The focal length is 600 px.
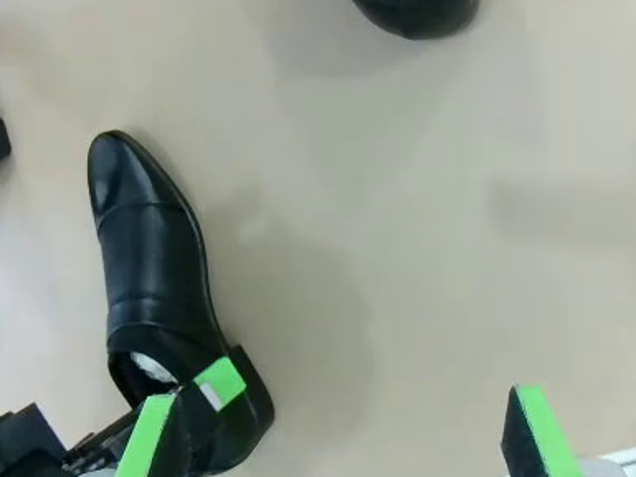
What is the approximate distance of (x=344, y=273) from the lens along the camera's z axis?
0.419 m

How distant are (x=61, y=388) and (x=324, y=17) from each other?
1.474 feet

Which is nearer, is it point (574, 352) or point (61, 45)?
point (574, 352)

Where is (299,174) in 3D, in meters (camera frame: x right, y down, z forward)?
(-0.013, -0.045, 0.418)

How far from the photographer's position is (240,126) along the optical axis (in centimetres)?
43.1

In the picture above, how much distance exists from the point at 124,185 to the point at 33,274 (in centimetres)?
20.0

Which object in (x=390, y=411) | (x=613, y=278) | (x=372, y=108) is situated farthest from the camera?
(x=390, y=411)

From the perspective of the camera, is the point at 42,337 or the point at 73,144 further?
the point at 42,337

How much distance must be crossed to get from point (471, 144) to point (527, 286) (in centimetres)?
9.7

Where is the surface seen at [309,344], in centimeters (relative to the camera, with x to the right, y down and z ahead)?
(-0.6, 7.8, 44.2)

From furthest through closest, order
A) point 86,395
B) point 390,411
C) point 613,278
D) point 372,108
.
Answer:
1. point 86,395
2. point 390,411
3. point 372,108
4. point 613,278

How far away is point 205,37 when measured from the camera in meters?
0.430

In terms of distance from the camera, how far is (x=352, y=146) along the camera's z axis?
399 mm

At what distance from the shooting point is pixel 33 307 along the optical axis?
1.870 feet

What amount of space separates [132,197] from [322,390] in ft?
0.666

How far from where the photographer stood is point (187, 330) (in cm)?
40.8

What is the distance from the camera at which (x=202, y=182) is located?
0.453 m

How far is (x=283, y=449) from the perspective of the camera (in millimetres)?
472

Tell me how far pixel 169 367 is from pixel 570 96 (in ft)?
1.031

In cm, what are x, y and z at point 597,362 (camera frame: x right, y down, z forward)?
(18.1, 8.1, 35.7)

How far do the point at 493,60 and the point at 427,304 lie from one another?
0.166 metres

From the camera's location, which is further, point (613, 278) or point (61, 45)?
point (61, 45)

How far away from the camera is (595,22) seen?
0.319 m
